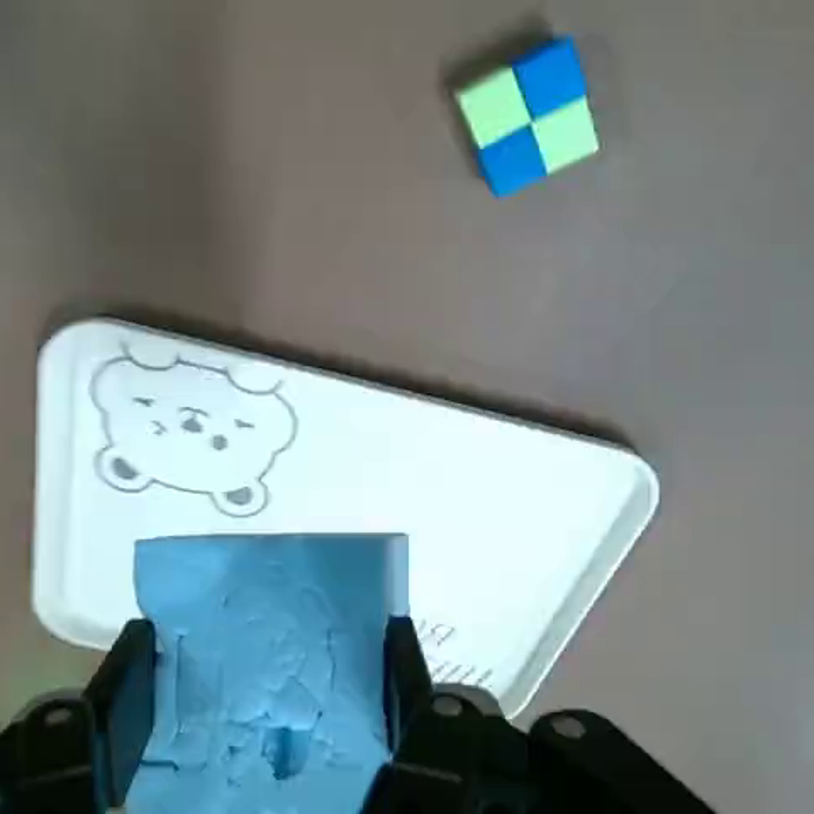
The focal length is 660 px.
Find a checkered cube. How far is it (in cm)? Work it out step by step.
Pixel: (524, 111)
Edges: (507, 66), (557, 168)
Size in the image = √((557 − 507)² + (168 − 66)²) = 114 px
True size ≈ 4.0 cm
Distance = focal length × true size ÷ size in the image = 660 × 4.0 ÷ 114 = 23.2 cm
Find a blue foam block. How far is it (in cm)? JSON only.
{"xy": [268, 716], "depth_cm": 13.6}
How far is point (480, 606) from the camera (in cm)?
37.6
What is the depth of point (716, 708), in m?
0.41
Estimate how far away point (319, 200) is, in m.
0.27
